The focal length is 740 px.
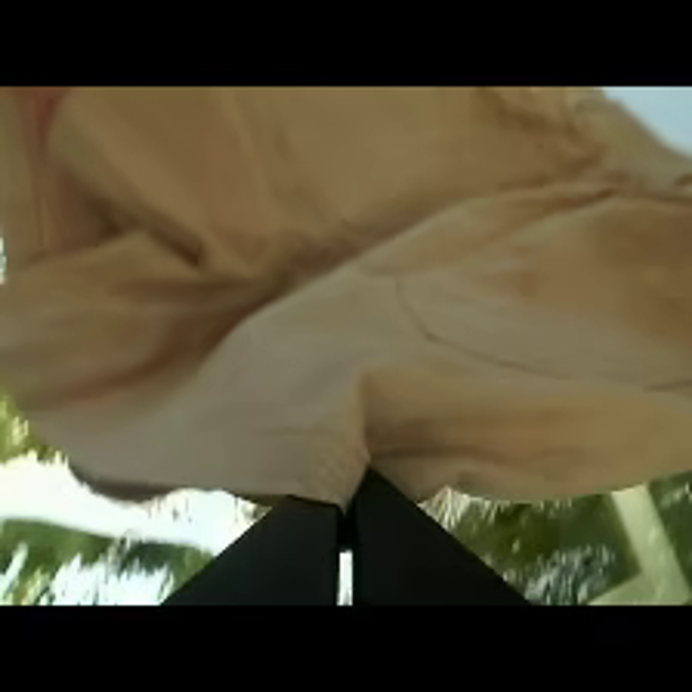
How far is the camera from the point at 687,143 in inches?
23.79
